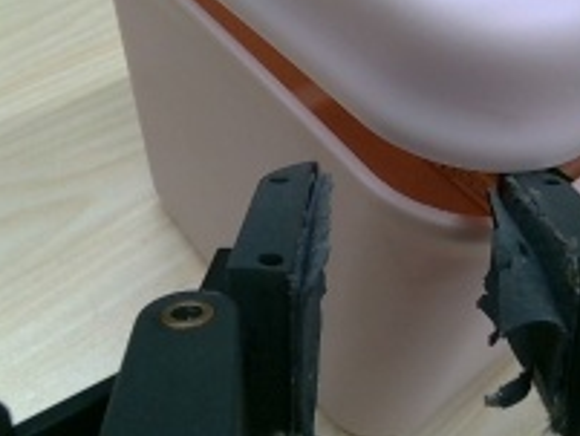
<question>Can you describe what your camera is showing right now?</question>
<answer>My black gripper fingers, with torn dark padding, are in front of a pale pink container with an orange band below its rounded top, on a light wood-grain surface.</answer>
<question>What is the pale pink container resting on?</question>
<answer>A light wood-grain surface</answer>
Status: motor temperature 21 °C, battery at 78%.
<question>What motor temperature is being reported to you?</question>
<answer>21 °C</answer>
<question>Which is nearest the camera out of the spot at 1,301 and the spot at 555,59? Reply in plain English.</question>
<answer>The nearer one is the spot at 555,59.</answer>
